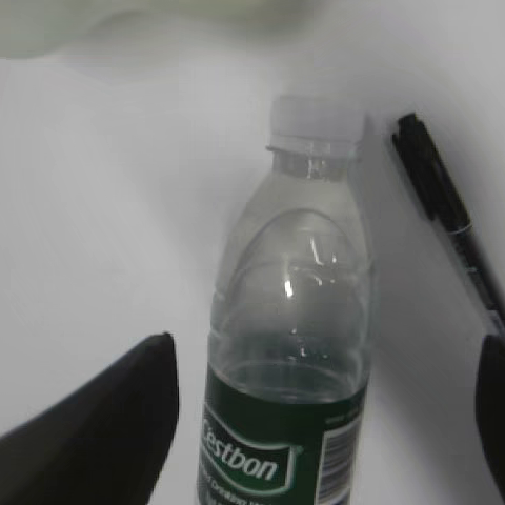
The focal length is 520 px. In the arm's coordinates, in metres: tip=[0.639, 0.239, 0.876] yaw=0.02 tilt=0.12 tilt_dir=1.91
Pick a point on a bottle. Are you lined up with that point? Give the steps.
Bottle: at (291, 315)
Where the gripper would land: (329, 302)
Error right in the picture: about -0.011 m
Error up in the picture: about -0.004 m
Picture right, in the arm's axes = (cos(yaw), sin(yaw)) = (cos(0.02), sin(0.02)) = (1.000, 0.020)
Picture up, in the arm's axes = (-sin(yaw), cos(yaw)) = (-0.020, 1.000)
Move = error right * picture right + error up * picture up = -0.011 * (1.000, 0.020) + (-0.004) * (-0.020, 1.000) = (-0.011, -0.004) m
Goal = tip + move = (0.639, 0.239) + (-0.011, -0.004) = (0.628, 0.235) m
Length of the move = sqrt((-0.011)^2 + (-0.004)^2) = 0.012 m
Lined up (within 0.02 m)? 0.012 < 0.02, so yes
